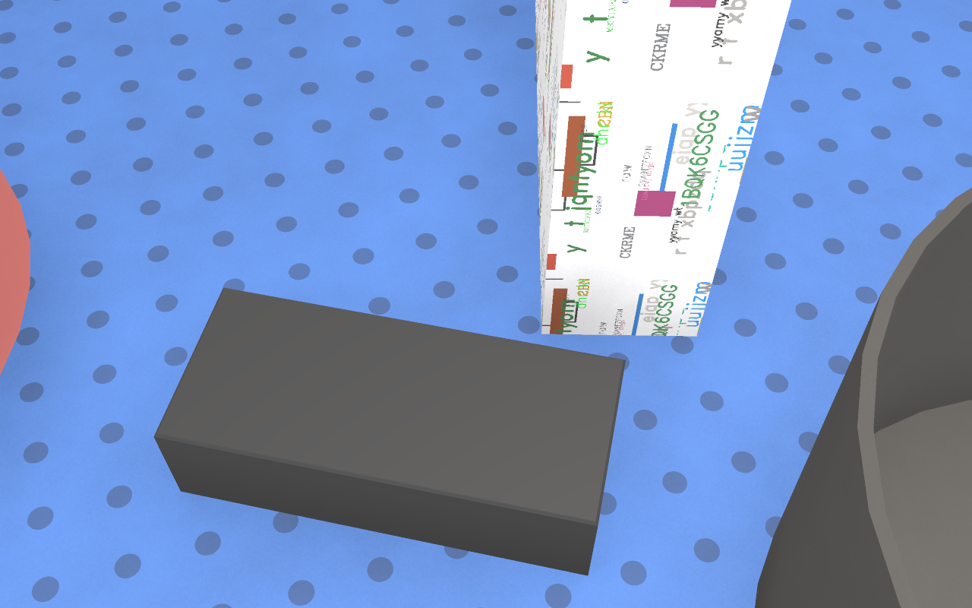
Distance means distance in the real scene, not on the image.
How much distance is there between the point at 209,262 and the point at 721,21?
20.3cm

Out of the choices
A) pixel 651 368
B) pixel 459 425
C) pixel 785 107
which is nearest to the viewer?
pixel 459 425

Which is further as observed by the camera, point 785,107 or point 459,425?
point 785,107

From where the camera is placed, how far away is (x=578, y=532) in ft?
0.93

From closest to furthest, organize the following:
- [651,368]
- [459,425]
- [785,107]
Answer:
[459,425]
[651,368]
[785,107]

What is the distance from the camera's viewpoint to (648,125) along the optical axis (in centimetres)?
27.8

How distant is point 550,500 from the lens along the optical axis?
0.28m

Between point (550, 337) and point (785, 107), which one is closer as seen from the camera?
point (550, 337)

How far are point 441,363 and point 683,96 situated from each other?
0.332 feet

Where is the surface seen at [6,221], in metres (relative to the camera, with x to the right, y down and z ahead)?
(-0.164, -0.028, 0.361)

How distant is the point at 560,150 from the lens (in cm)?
28.6

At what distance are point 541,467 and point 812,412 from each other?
0.10 meters

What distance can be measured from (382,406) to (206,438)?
0.161 ft

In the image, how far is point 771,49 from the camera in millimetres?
257

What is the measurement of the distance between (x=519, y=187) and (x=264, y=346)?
0.13 metres

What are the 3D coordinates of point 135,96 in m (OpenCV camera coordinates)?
(-0.141, -0.083, 0.425)

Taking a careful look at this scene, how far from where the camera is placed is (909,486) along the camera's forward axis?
1.039ft

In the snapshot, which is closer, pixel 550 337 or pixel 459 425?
pixel 459 425

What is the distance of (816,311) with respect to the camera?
0.36 metres

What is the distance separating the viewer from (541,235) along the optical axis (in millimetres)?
368

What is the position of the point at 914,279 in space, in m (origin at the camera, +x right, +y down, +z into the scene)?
(0.097, -0.006, 0.240)

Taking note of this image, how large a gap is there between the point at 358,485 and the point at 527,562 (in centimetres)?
5.5

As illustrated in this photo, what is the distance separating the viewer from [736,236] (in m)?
0.38
